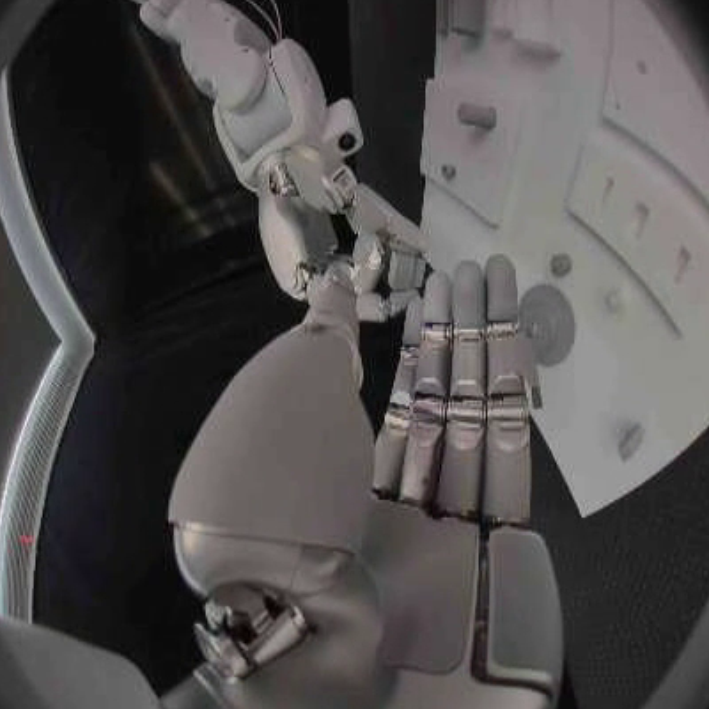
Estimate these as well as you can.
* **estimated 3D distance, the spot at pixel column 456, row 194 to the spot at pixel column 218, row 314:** 1.465 meters.
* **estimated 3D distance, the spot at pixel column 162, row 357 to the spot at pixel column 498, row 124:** 1.545 meters.
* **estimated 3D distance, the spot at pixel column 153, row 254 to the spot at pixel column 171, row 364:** 0.722 meters.
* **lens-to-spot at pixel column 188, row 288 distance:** 1.487 meters.
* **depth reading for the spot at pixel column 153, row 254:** 1.247 meters.
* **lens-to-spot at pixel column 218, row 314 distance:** 1.357 meters.
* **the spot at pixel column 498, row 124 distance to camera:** 0.161 meters.
